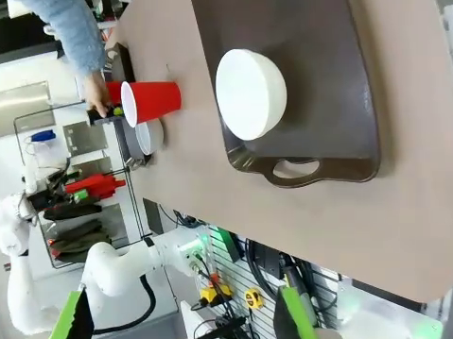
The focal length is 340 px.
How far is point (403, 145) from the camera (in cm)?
26.9
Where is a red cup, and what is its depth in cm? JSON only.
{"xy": [147, 100], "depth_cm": 66.3}
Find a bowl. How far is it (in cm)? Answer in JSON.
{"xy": [250, 81], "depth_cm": 37.2}
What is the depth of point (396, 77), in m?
0.252
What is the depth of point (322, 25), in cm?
30.8
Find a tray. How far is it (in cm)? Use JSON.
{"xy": [300, 26], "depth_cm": 33.7}
